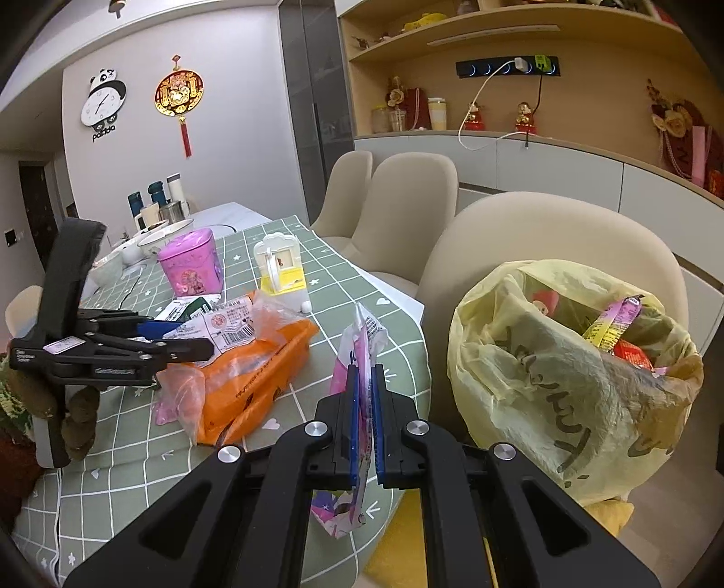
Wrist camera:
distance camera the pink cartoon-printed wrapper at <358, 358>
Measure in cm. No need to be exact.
12 centimetres
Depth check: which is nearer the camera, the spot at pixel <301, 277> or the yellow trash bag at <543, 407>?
The yellow trash bag at <543, 407>
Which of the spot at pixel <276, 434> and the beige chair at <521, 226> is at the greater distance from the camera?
The beige chair at <521, 226>
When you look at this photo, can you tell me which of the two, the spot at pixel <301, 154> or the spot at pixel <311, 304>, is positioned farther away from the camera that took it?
The spot at pixel <301, 154>
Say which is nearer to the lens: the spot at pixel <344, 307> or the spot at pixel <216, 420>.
The spot at pixel <216, 420>
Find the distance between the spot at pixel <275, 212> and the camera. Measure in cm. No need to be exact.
211 centimetres
